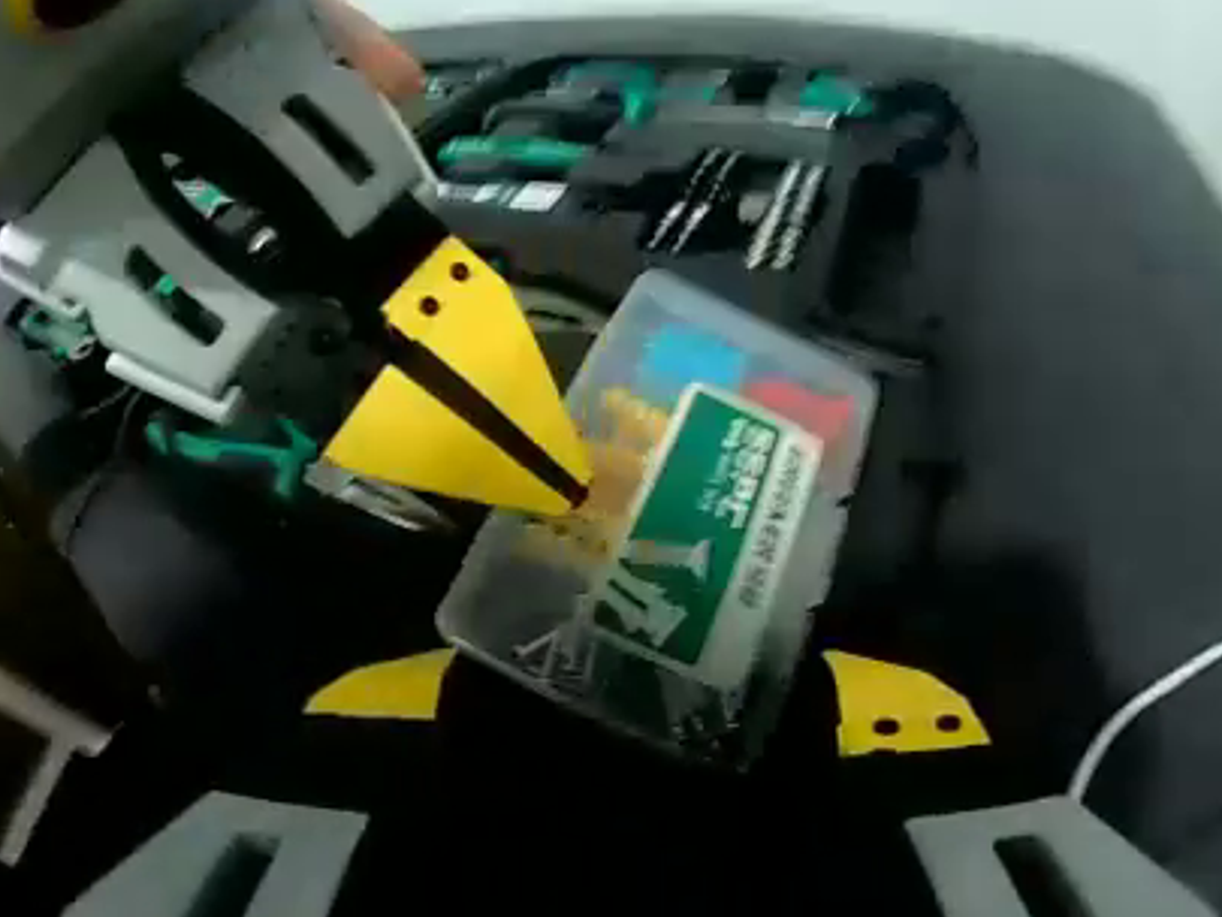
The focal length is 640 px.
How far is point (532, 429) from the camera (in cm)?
12.1
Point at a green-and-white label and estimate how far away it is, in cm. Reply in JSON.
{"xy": [686, 595], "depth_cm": 12.9}
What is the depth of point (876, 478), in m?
0.148
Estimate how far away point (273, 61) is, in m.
0.104
